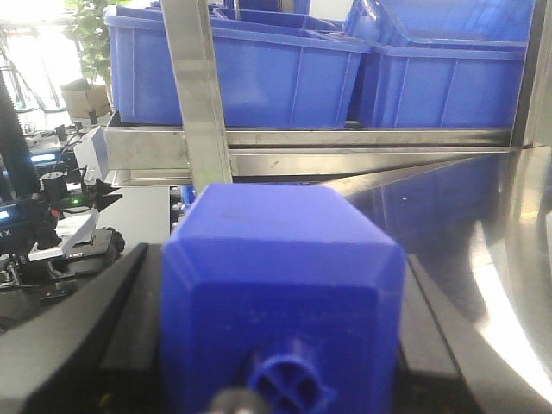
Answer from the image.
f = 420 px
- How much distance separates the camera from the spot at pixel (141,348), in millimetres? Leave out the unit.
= 76
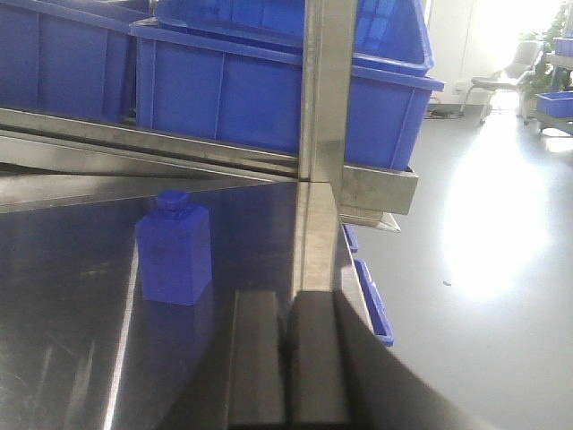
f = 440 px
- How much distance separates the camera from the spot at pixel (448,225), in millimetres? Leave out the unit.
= 2363
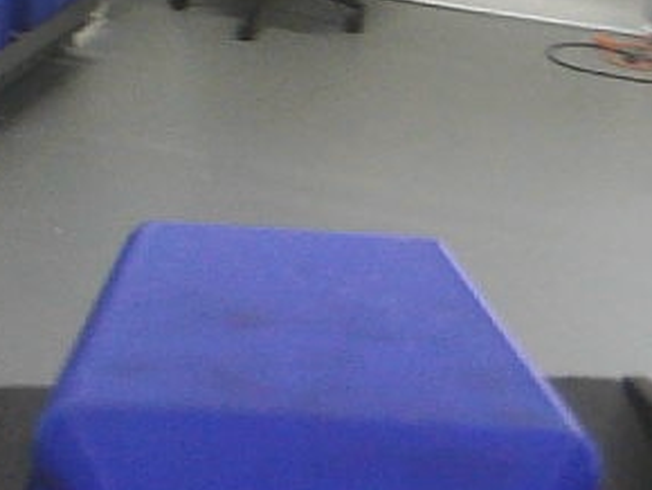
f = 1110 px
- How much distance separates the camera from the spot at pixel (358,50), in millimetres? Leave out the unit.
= 3253
